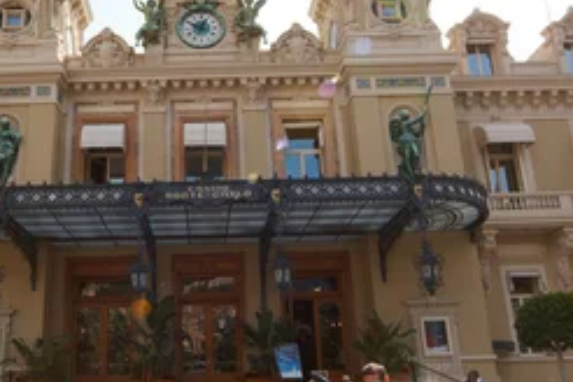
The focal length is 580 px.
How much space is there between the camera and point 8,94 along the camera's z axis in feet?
61.3

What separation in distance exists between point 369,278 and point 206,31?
10.9 m

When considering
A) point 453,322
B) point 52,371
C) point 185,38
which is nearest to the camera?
point 52,371

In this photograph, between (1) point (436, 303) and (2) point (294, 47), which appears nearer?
(1) point (436, 303)

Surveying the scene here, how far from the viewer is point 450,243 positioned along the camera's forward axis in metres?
18.8

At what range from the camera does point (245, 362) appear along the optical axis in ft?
56.5

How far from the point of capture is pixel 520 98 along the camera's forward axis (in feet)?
73.3

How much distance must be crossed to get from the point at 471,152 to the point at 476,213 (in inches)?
173

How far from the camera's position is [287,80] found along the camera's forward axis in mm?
20947

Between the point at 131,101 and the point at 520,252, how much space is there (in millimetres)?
13999

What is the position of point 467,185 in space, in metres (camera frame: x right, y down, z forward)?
(4.77, -0.10, 16.88)

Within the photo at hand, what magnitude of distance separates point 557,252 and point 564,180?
8.96 ft

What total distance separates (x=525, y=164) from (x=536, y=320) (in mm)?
7346

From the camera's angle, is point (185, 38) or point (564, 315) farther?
point (185, 38)

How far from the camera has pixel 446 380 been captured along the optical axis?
55.1ft

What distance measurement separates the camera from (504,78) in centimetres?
2212

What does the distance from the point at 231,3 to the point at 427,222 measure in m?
11.3

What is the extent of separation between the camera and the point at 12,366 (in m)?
15.3

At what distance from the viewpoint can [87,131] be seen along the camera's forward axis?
19.1 metres

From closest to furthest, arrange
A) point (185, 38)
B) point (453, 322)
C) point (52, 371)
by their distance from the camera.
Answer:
point (52, 371) < point (453, 322) < point (185, 38)

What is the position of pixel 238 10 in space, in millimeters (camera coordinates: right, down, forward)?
(-1959, -6713, 22337)

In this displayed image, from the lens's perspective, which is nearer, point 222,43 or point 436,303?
point 436,303

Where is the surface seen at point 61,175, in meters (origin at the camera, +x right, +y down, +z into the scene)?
(-7.59, -0.51, 18.67)
